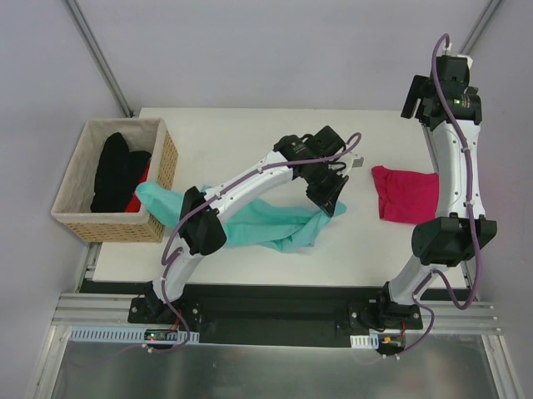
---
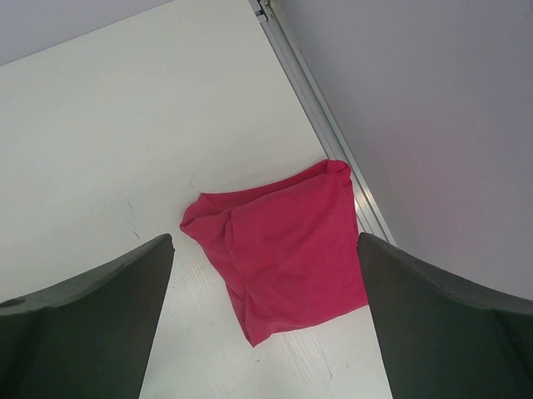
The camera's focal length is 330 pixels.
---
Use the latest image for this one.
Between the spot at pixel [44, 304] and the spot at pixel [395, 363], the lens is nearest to the spot at pixel [44, 304].
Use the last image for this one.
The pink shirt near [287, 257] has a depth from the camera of 41.9 cm.
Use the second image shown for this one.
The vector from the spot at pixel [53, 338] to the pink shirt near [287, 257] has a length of 36.2 cm.
